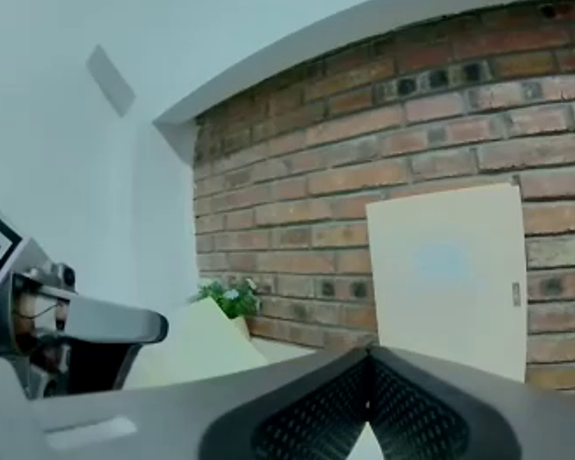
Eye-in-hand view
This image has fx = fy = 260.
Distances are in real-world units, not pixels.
**Work out how far the point at <544, 380> is from the point at <506, 344>.**
167mm

**Let me know the depth of the point at <257, 324>.**
729mm

**Which is farther out, the point at <345, 265> or the point at <420, 344>?**
the point at <345, 265>

**how far apart the point at <257, 324> and the point at <232, 220>**
299mm

